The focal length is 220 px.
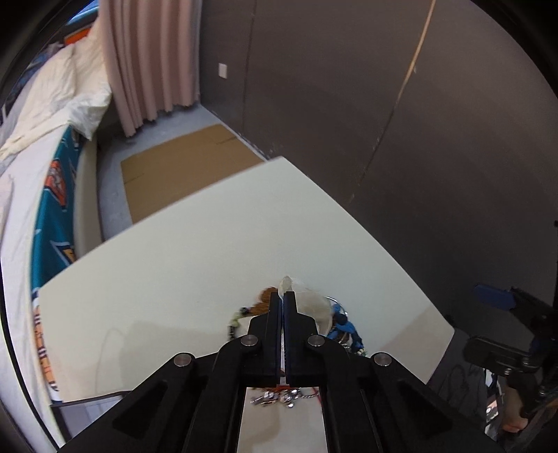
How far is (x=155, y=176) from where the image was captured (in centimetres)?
89.2

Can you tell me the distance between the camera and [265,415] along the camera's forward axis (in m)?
0.142

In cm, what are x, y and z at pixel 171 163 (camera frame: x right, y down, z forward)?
(-55.7, -40.4, 95.0)

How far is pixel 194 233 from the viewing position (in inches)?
9.16

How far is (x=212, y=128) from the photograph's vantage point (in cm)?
116.4

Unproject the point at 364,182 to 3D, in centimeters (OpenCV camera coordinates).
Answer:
(27.0, -19.3, 63.4)

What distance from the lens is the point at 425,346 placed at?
0.602 ft

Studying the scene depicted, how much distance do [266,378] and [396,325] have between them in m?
0.193

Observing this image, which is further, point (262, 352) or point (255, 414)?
point (255, 414)

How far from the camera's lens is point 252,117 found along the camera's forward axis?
0.951 meters

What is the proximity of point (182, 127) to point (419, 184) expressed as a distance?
1.363m

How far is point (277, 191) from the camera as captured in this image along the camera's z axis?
0.922 feet

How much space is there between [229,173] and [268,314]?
3.112 ft

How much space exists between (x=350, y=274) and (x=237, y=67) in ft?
3.743

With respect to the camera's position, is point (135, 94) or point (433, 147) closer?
point (433, 147)

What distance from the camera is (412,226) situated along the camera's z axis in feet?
1.822

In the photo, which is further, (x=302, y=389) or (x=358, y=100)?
(x=358, y=100)

